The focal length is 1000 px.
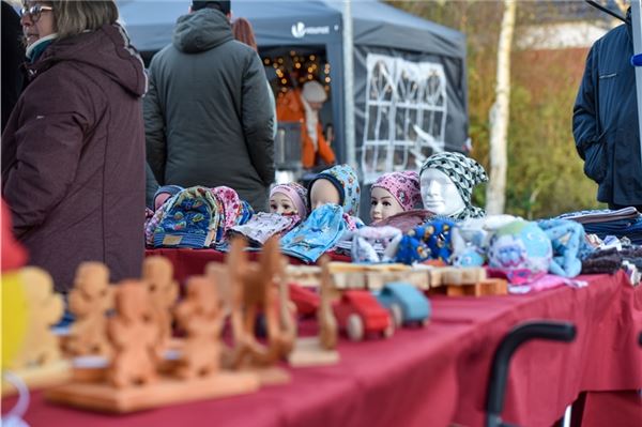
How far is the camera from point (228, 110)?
5.24m

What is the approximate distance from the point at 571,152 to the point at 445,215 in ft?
40.1

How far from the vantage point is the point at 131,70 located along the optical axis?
8.83 feet

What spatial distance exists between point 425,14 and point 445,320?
48.5ft

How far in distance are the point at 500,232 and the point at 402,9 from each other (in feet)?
45.6

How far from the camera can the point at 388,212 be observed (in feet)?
13.9

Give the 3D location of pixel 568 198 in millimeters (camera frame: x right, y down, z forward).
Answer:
(3802, -230, 15297)

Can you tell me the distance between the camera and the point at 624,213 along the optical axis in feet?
12.8

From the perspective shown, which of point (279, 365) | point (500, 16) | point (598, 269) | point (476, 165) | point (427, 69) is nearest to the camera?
point (279, 365)

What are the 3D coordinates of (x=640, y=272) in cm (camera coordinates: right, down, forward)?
(106, 20, 331)

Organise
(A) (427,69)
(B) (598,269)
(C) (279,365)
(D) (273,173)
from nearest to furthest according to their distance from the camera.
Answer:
(C) (279,365) < (B) (598,269) < (D) (273,173) < (A) (427,69)

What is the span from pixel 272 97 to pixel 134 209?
2.68m

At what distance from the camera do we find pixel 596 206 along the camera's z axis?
14.6 metres

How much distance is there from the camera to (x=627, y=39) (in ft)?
15.4

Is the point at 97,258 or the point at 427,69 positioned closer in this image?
the point at 97,258

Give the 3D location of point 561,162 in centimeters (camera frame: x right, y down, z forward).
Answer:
(373, -80, 1547)

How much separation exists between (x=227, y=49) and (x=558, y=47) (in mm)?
12119

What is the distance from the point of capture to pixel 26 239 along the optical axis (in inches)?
101

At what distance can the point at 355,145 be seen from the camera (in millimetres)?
9375

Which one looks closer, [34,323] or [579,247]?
[34,323]

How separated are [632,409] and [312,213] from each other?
5.02 feet

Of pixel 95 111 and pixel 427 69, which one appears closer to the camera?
pixel 95 111

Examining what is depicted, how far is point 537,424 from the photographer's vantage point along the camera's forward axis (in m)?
2.44
